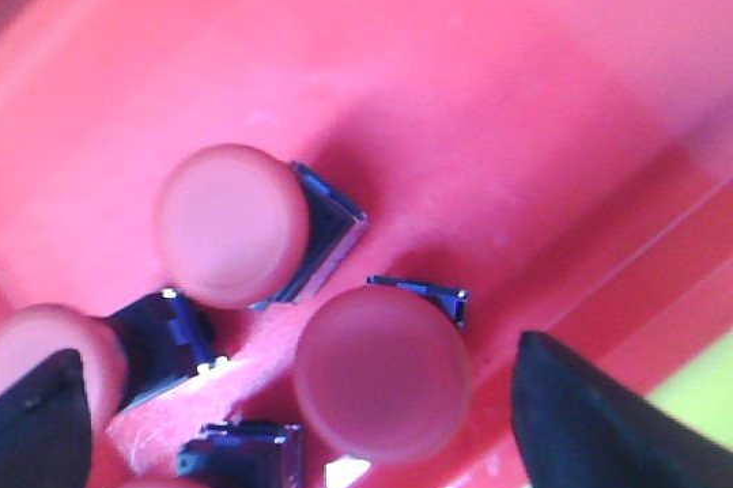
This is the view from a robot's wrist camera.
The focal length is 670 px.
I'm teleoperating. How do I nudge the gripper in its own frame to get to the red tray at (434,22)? Right by 4.3 centimeters, then up by 5.1 centimeters, then forward by 13.6 centimeters.
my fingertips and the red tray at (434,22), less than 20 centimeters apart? Yes.
